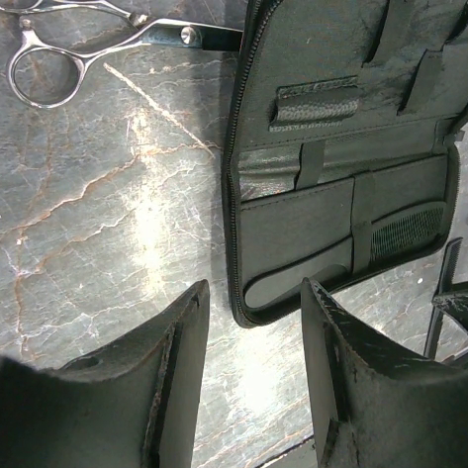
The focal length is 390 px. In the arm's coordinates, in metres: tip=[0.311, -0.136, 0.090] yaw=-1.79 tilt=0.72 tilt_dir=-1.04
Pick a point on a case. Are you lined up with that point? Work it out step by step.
Case: at (357, 93)
Spot straight below the gripper: (175, 222)
Offset right in the image ≈ 0.102 m
Offset up in the image ≈ 0.065 m
Image right, in the arm's axes = (cos(yaw), sin(yaw)) = (cos(-1.79), sin(-1.79)) = (-0.217, -0.976)
Image up, in the arm's axes = (-sin(yaw), cos(yaw)) = (0.976, -0.217)
Move = offset right × image right + offset up × image up = 0.102 × (-0.217, -0.976) + 0.065 × (0.976, -0.217) = (0.041, -0.114) m
New position = tip + move = (0.311, -0.136) + (0.041, -0.114) = (0.352, -0.250) m
Distance to move = √(0.041² + (-0.114)²) = 0.121 m
Lined up (within 0.02 m)? 0.121 ≥ 0.02, so no
